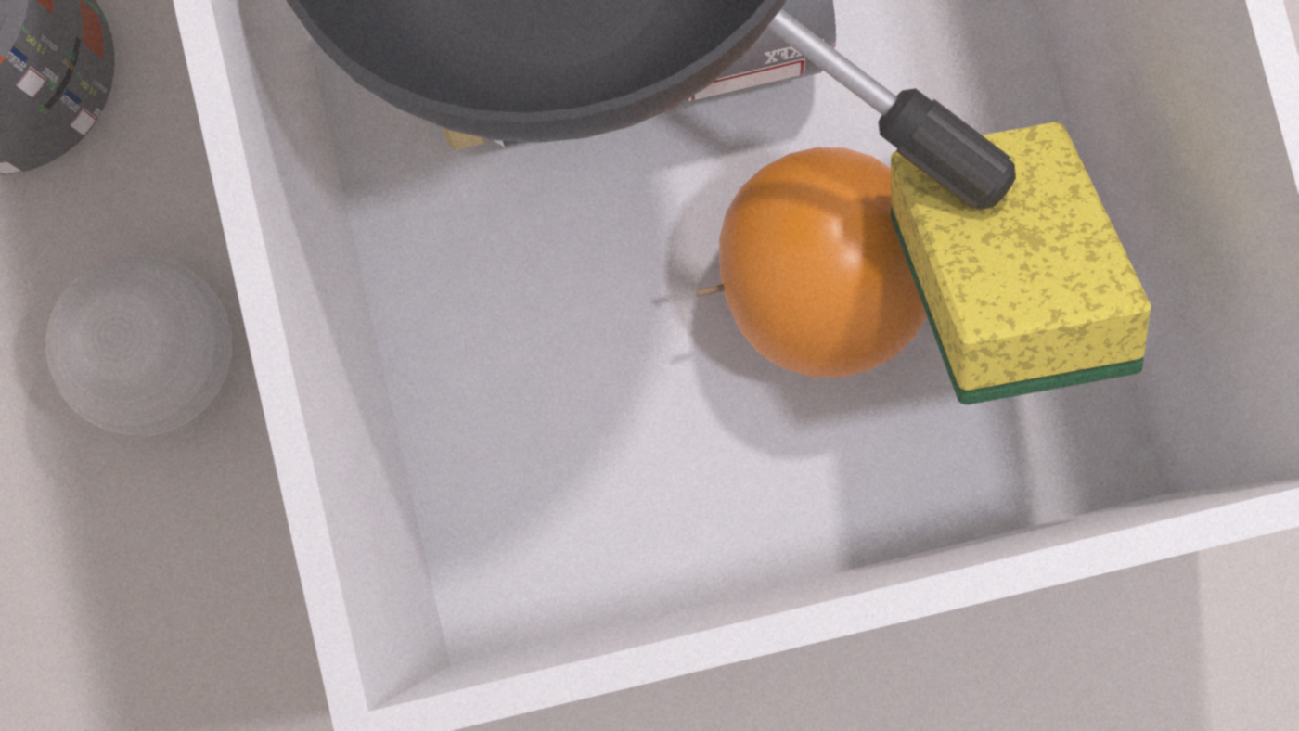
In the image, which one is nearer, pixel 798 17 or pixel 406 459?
pixel 798 17

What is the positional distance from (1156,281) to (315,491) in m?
0.32

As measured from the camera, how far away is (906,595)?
531 millimetres

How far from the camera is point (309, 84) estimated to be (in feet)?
2.41

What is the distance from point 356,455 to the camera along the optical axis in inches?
24.58

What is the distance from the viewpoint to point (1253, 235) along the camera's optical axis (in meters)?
0.58

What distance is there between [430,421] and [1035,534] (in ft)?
0.78

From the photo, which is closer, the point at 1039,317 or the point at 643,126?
the point at 1039,317

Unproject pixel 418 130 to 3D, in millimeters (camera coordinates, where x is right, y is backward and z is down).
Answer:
(-90, -764, -91)

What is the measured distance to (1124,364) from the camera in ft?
2.03

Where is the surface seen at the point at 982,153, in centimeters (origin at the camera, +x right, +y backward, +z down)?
(10.5, -62.2, -6.7)

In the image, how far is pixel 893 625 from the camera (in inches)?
29.46

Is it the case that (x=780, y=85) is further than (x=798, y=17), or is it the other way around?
(x=780, y=85)

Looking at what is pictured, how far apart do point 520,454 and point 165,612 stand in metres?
0.15

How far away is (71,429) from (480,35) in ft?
0.84

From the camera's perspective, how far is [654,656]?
52.9 cm

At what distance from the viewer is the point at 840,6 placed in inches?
30.24
